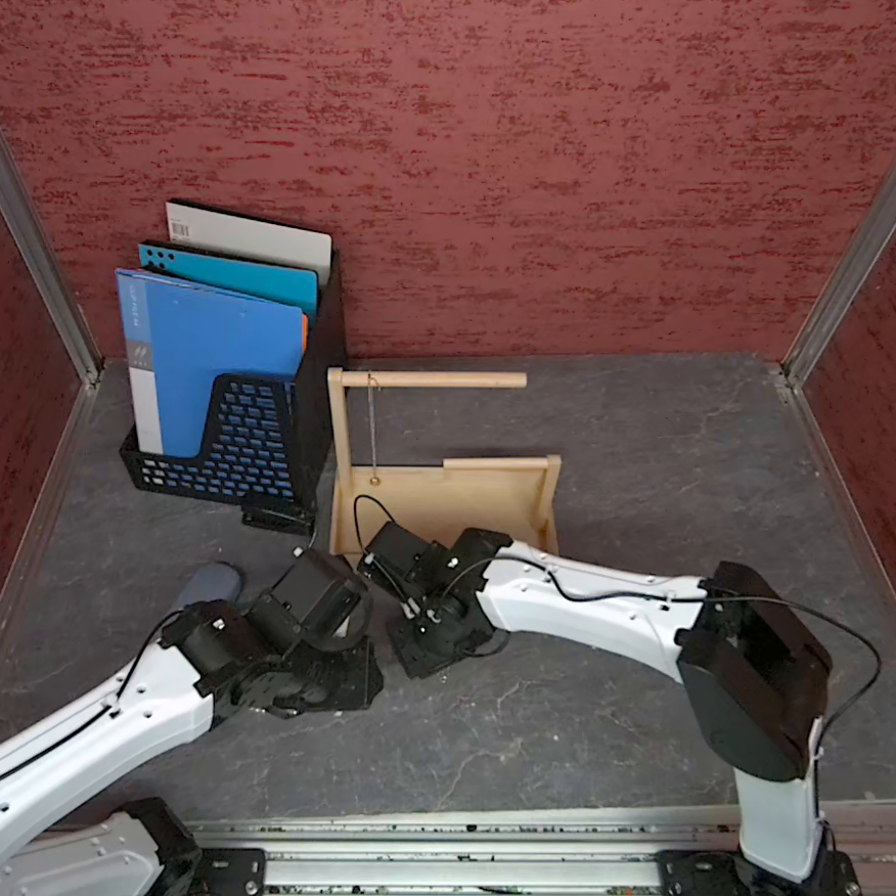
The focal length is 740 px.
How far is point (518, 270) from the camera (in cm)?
112.8
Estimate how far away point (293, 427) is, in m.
0.90
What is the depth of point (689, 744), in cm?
85.4
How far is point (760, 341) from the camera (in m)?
1.24
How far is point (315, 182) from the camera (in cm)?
100.8
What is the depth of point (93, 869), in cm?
57.3
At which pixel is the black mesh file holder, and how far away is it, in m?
(271, 448), 0.942 m
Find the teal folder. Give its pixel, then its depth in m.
(243, 277), 0.919 m
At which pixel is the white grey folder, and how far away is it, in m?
(220, 232), 0.998 m
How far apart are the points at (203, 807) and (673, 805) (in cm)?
51.7
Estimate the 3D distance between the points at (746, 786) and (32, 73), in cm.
106.4
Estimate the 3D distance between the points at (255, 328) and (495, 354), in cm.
49.3
